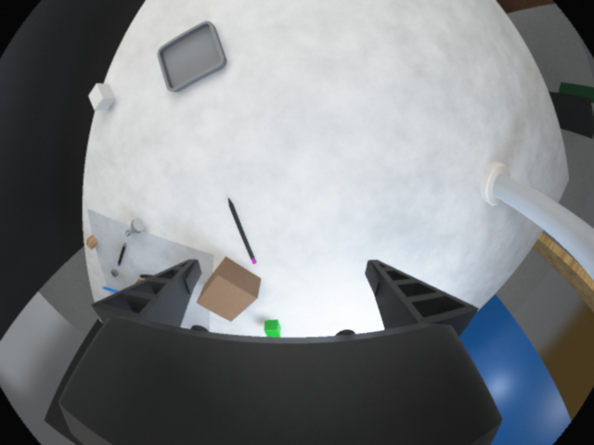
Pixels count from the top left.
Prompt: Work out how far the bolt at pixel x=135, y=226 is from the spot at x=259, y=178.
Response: 253 millimeters

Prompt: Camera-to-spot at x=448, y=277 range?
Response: 411 millimeters

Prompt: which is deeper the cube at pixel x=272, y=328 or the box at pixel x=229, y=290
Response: the cube

